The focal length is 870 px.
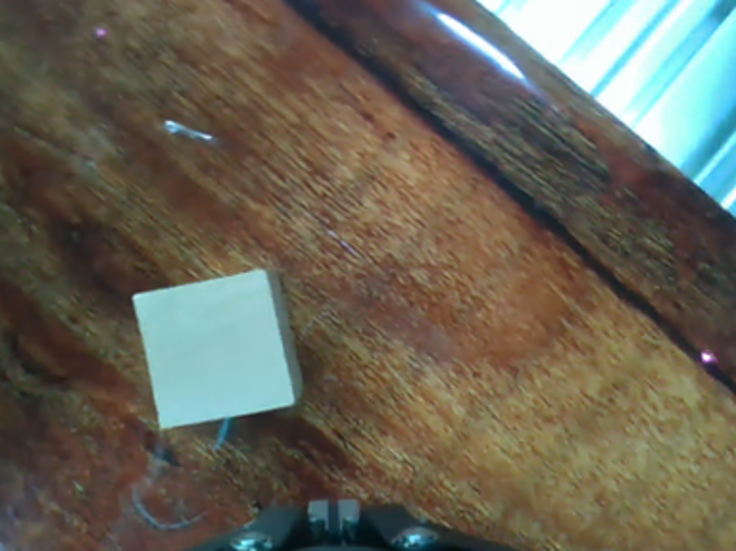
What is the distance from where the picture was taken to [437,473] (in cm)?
42.8

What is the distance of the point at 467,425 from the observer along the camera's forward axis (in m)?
0.429

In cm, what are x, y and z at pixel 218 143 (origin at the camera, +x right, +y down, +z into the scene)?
(-7.4, -6.5, 42.6)

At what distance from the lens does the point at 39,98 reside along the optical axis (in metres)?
0.424

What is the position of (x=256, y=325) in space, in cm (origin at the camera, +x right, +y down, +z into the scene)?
(-4.7, 2.1, 36.7)

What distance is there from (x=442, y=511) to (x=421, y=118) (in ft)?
0.638

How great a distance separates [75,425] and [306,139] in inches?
7.10

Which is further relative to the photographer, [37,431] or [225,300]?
[37,431]

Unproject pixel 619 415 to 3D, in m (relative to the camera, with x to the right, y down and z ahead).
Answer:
(0.124, 0.069, 0.431)

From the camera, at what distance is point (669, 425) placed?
43.2 cm

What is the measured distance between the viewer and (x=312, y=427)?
1.400 feet

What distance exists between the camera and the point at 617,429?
0.431 metres

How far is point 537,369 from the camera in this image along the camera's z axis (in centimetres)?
43.0

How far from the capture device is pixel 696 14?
1.431ft

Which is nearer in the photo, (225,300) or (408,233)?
(225,300)

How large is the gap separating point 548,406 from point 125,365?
0.209 m

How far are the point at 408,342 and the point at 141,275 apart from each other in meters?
0.136

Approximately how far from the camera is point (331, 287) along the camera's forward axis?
1.404 ft

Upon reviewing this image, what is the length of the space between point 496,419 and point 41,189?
0.251 m

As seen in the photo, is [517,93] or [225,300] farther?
[517,93]

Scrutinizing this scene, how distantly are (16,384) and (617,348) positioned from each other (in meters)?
0.296
